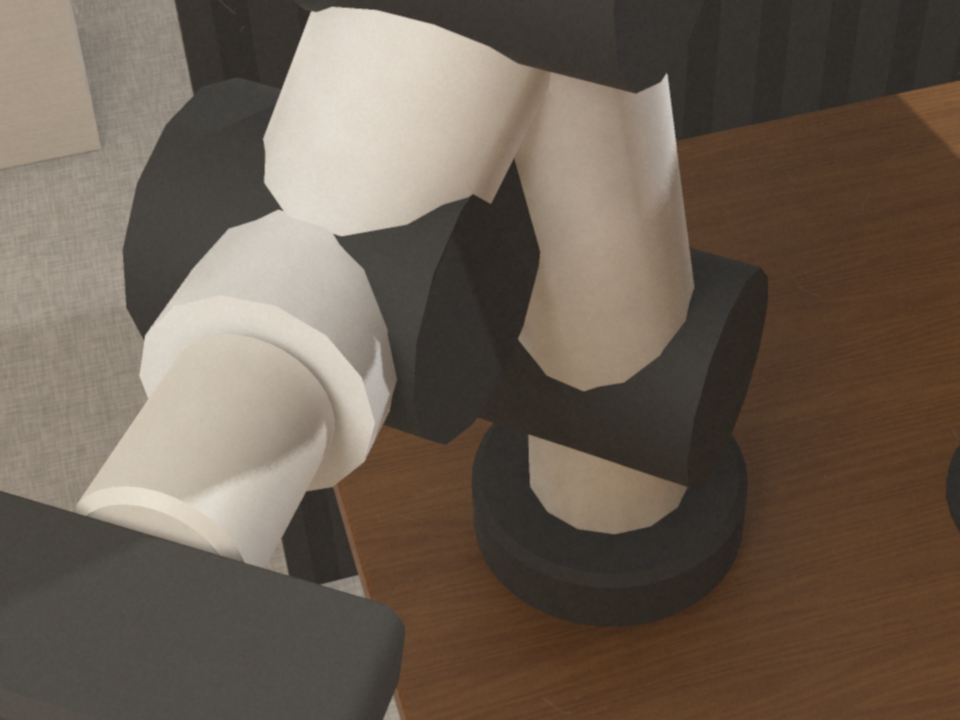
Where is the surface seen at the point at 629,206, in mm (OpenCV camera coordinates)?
(46, -47, 524)

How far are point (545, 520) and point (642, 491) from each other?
0.150 ft

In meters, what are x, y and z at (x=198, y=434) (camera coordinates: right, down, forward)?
(-0.069, 0.018, 0.418)

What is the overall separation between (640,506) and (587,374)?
3.70 inches

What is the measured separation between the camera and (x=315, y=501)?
1483 millimetres

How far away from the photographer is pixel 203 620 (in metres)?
0.384

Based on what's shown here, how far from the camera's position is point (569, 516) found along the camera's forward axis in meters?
0.696

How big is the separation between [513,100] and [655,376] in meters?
0.190

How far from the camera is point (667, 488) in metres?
0.689

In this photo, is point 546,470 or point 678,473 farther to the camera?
point 546,470

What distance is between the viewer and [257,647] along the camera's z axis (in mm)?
380

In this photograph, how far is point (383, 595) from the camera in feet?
2.367

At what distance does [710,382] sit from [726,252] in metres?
0.254

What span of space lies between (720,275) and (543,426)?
8.8cm

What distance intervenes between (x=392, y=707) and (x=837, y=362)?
772 millimetres

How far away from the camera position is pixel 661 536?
694 millimetres

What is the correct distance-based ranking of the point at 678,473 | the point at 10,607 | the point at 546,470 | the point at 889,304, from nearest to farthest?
the point at 10,607 → the point at 678,473 → the point at 546,470 → the point at 889,304

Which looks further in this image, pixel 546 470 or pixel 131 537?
pixel 546 470

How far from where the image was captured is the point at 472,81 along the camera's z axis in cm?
43.8

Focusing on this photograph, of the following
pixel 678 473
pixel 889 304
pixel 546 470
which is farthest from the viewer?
pixel 889 304

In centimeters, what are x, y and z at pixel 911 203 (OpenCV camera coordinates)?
(22.4, -8.1, 88.2)

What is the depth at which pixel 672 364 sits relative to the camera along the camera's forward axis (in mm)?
612

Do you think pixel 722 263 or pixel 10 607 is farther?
pixel 722 263
